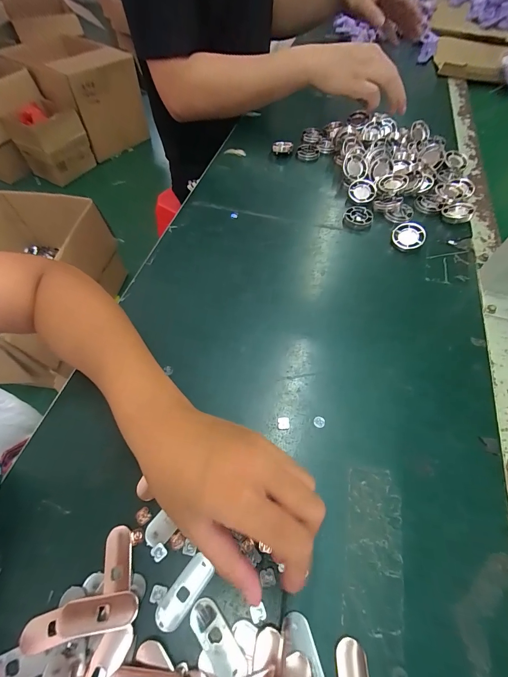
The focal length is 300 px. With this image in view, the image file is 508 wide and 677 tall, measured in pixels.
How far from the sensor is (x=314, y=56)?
504 mm

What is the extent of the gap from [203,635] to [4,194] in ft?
4.655

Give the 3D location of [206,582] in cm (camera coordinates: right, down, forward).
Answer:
(-3.3, 17.3, 21.5)

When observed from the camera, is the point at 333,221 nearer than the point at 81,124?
Yes

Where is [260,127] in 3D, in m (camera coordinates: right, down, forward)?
(0.014, -0.433, 0.623)

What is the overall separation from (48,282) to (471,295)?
46.1cm

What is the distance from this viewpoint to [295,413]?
0.920 feet

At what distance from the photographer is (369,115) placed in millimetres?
547

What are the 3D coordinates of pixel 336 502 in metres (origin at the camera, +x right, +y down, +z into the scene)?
(0.066, 0.132, 0.243)

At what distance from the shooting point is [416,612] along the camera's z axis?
0.208 meters

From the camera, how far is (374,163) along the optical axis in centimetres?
46.1

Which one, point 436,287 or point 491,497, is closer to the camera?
point 491,497

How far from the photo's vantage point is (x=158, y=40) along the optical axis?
0.525 metres

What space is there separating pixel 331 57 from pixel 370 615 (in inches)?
28.37

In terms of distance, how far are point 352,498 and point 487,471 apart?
0.118 m

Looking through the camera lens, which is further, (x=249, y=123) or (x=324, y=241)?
(x=249, y=123)

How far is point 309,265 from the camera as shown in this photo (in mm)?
376

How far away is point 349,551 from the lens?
0.226m

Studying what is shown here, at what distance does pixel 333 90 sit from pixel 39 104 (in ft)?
5.669

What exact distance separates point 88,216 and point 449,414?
4.186ft

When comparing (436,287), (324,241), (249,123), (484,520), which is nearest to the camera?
(484,520)

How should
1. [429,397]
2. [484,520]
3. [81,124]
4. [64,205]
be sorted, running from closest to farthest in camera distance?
[484,520], [429,397], [64,205], [81,124]

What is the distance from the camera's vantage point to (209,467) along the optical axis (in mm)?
177
